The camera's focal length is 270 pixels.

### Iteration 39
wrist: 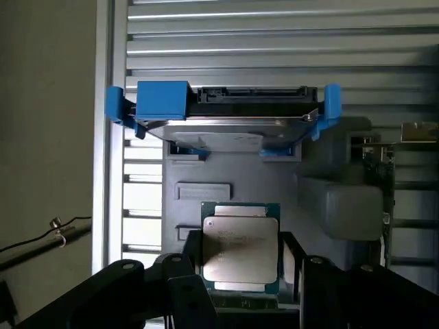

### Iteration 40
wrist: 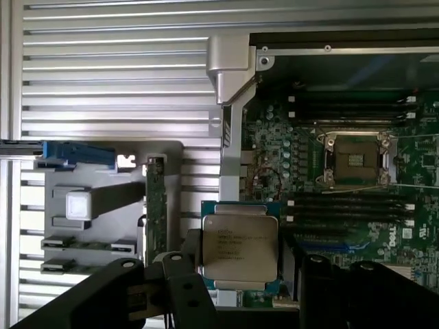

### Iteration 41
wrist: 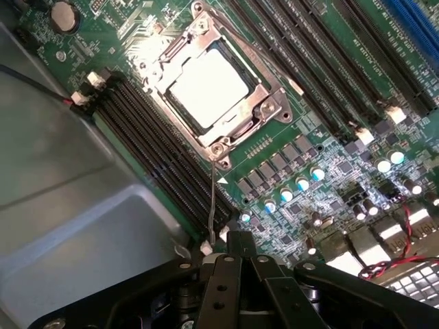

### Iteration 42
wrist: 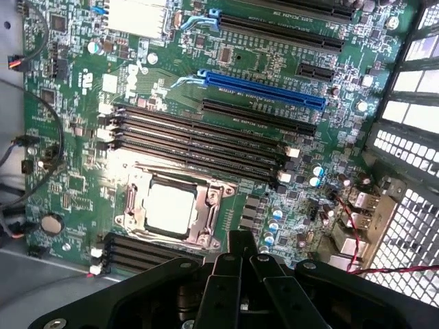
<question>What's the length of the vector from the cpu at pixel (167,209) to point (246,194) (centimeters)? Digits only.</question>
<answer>7.0</answer>
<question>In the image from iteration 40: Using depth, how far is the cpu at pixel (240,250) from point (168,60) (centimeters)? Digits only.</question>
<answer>34.5</answer>
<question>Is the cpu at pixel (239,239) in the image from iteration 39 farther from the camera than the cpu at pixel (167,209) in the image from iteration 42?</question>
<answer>Nope</answer>
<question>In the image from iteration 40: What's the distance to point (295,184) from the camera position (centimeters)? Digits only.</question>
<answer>36.6</answer>
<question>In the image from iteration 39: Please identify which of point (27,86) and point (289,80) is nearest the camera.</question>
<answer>point (289,80)</answer>
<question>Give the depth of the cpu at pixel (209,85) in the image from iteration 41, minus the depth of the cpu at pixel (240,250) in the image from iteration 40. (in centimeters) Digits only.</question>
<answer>4.6</answer>
